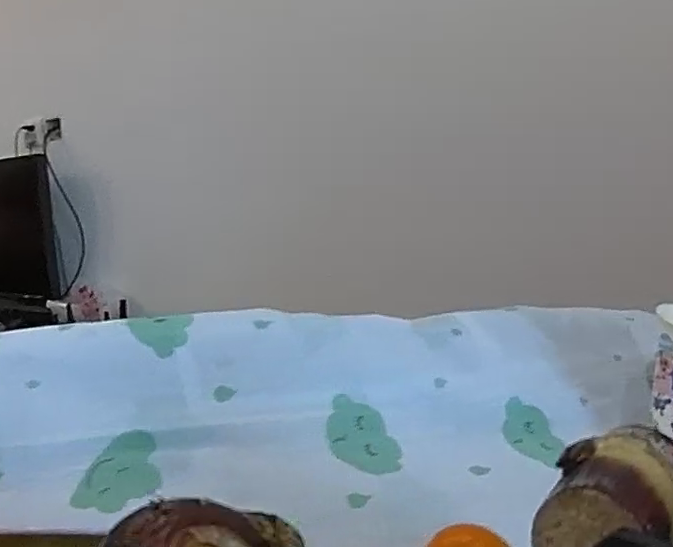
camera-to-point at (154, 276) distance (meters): 1.65
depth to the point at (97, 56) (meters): 1.59
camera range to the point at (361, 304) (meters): 1.45
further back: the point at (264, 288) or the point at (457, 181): point at (264, 288)
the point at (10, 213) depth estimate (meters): 1.63
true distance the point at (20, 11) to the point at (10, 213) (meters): 0.69
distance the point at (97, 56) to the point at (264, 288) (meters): 0.83
